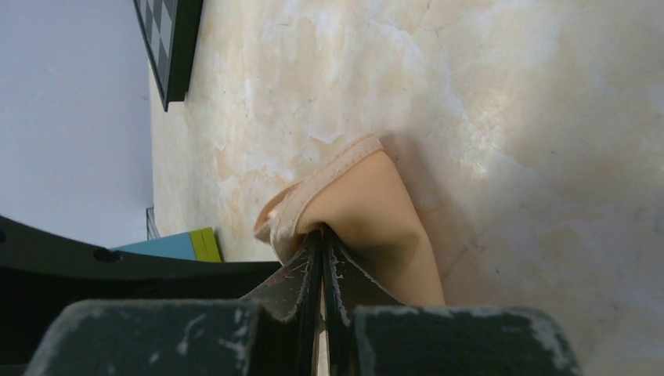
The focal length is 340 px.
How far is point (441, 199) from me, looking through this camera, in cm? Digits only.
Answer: 11.0
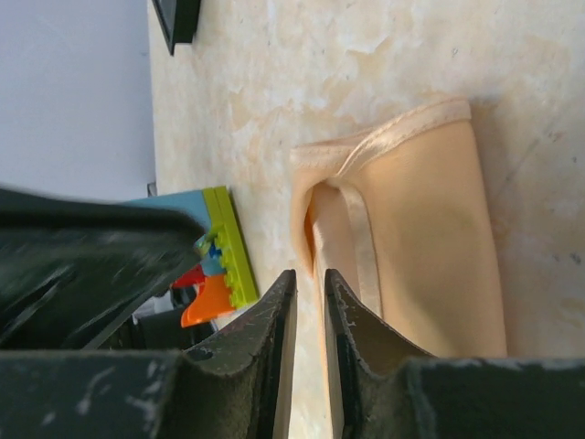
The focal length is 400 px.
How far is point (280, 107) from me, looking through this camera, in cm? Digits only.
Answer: 23.0
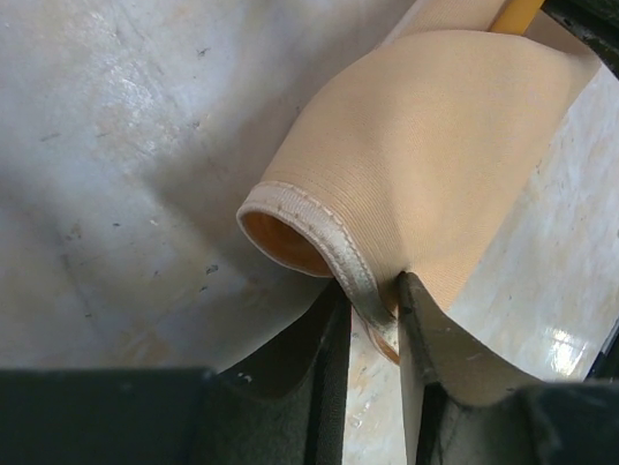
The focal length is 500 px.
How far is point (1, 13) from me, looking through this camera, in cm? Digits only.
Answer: 8.7
